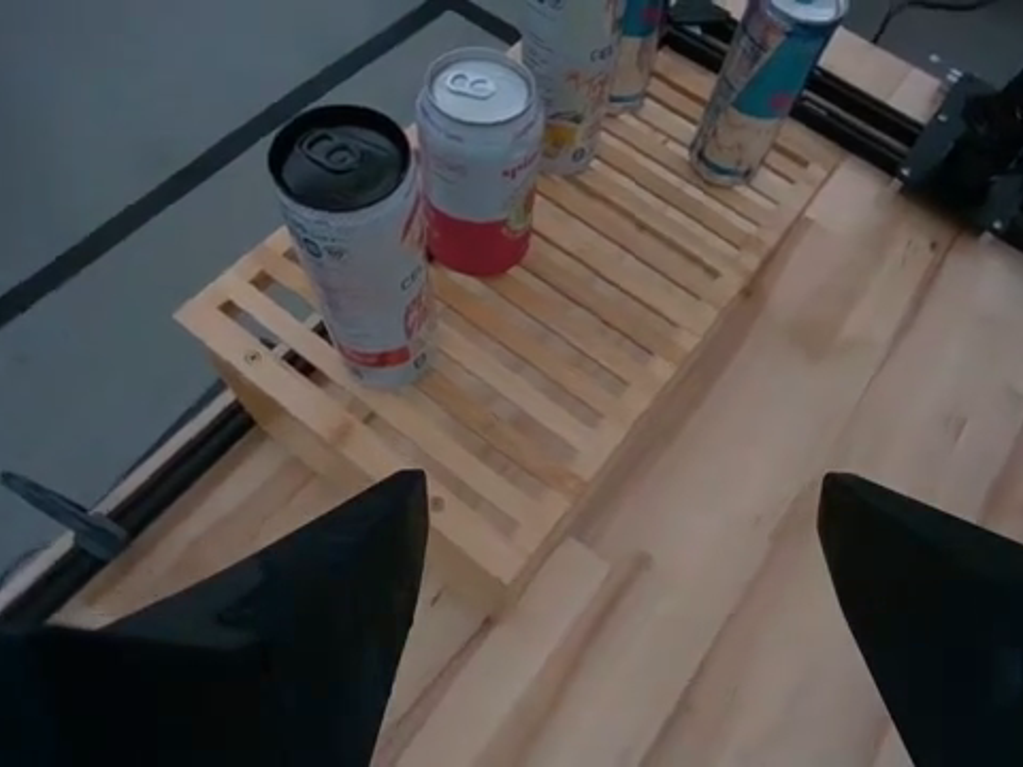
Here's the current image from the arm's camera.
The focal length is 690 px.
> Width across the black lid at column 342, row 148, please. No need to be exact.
5 centimeters
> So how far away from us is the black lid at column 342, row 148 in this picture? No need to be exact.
27 centimeters
